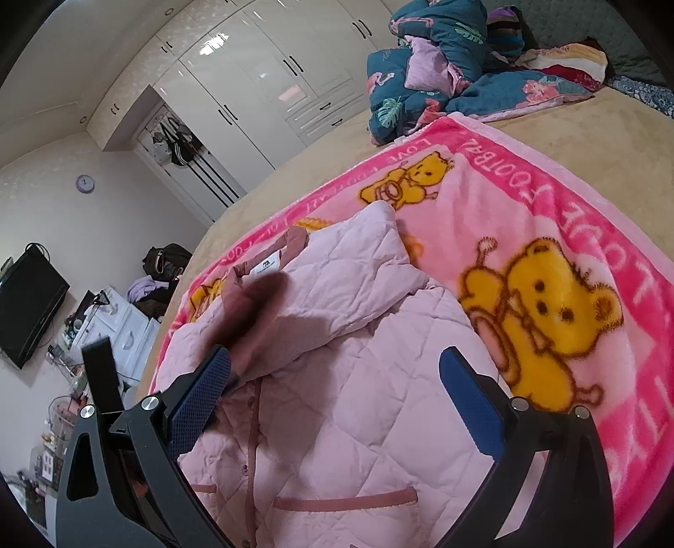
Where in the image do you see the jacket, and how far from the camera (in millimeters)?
(358,400), 223 millimeters

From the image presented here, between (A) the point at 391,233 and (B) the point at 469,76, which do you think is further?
(B) the point at 469,76

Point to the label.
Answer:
(265, 266)

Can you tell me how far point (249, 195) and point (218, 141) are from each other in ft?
4.074

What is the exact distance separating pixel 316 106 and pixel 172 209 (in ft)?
7.237

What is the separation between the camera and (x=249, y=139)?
224.9 cm

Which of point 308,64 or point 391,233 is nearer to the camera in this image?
point 391,233

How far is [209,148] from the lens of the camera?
87.18 inches

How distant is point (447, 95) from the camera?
631 millimetres

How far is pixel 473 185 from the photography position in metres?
0.360

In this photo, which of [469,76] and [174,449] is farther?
[469,76]

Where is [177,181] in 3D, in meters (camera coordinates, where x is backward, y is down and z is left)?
(-2.869, -1.301, 2.142)

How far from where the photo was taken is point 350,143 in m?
1.027

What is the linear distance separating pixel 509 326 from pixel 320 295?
222 millimetres

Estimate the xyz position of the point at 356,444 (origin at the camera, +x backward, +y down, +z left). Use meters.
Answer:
(-0.191, 0.146, -0.018)

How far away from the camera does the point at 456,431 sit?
0.492 ft

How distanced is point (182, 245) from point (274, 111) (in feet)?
6.178

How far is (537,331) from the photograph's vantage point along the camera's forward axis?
0.178m

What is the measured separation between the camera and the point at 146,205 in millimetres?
2387
